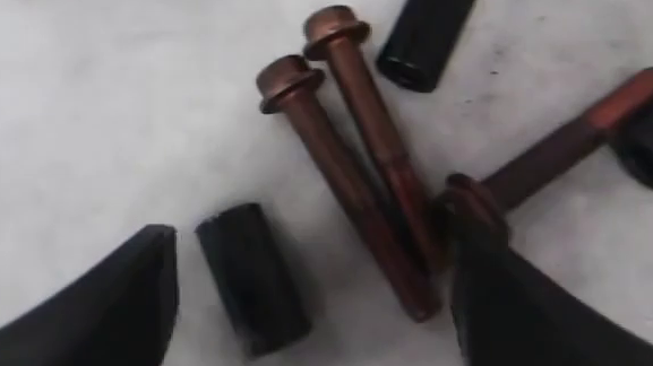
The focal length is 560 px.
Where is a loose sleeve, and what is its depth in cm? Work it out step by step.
Location: (252, 278)
Edge pixels: (223, 211), (283, 346)
Apparent span = √((283 - 223)² + (346 - 211)²) = 148 px
Physical span ≈ 3.5 cm
Distance = focal length · physical span / apparent span = 560 · 3.5 / 148 = 13.2 cm
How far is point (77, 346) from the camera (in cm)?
8.7
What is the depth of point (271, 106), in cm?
14.9
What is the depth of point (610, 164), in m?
0.149
